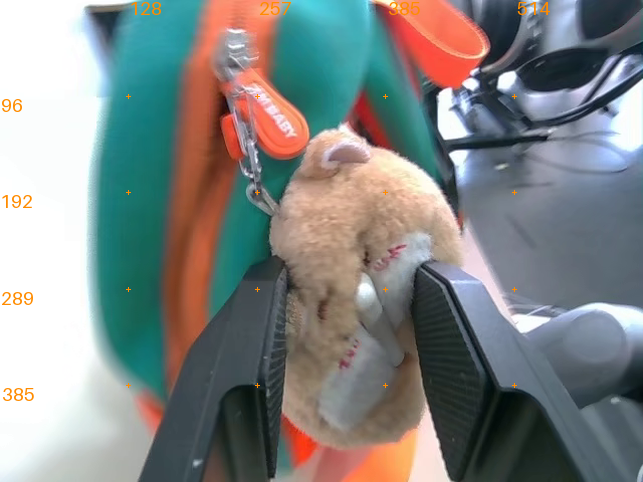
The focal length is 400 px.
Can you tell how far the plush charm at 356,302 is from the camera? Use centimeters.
9.1
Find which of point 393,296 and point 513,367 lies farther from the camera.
point 393,296
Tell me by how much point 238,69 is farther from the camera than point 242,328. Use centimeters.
2.4
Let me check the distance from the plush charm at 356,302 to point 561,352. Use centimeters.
32.2
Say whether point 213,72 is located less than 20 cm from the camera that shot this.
Yes
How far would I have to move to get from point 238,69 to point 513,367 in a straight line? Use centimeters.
8.4
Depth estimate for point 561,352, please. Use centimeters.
33.4
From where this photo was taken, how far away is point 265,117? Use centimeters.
9.2
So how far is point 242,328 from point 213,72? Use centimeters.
6.2
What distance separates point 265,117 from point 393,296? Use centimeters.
5.1
